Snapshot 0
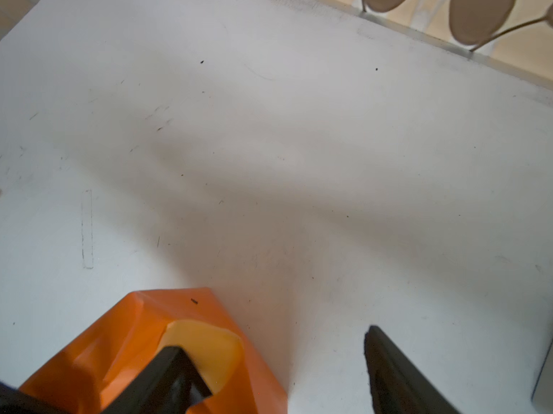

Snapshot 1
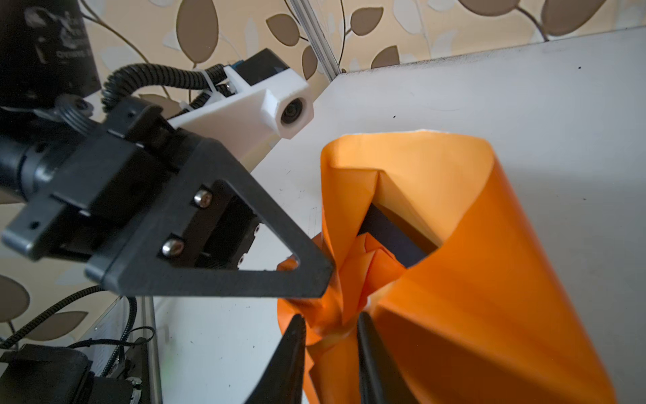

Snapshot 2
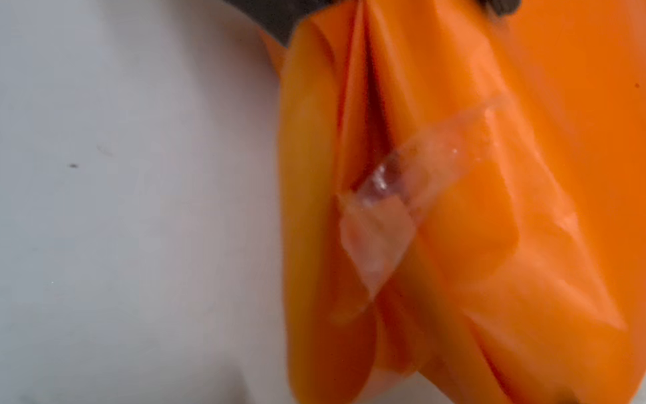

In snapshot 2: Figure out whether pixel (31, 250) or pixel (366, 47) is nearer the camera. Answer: pixel (366, 47)
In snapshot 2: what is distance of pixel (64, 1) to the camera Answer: roughly 13 cm
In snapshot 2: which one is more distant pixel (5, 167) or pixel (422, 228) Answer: pixel (5, 167)
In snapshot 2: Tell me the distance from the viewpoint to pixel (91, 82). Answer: roughly 13 cm
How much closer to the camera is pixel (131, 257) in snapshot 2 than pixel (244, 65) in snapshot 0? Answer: 20 cm
